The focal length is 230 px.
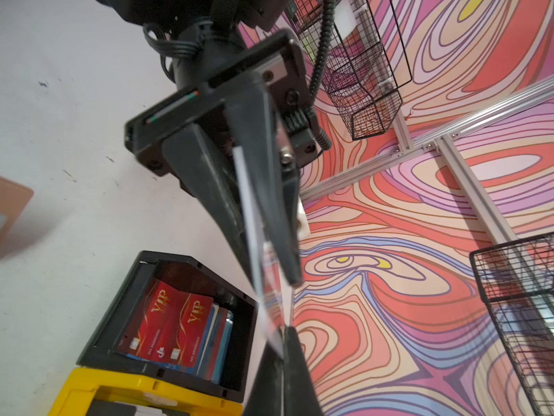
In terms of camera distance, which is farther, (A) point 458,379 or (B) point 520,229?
(B) point 520,229

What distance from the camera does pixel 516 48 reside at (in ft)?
1.64

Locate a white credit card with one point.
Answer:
[251,223]

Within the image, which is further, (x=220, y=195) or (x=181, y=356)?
(x=181, y=356)

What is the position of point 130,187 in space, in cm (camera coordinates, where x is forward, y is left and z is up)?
(35.0, 21.5, 2.9)

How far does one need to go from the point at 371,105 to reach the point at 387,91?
0.06 meters

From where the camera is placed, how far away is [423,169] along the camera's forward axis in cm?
63.9

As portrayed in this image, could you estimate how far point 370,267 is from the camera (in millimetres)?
567

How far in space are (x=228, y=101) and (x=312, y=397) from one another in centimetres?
10.9

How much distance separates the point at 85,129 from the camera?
1.071 feet

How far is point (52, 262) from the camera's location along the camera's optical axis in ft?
0.84

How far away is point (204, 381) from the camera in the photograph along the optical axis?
0.27 meters

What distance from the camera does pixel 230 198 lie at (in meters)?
0.10

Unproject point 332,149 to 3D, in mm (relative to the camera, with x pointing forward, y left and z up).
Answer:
(735, -178, 174)

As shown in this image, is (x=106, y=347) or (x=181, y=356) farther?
(x=181, y=356)

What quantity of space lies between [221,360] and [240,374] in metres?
0.04

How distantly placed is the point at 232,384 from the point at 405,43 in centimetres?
70.4

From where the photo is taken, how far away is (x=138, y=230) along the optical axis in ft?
1.12
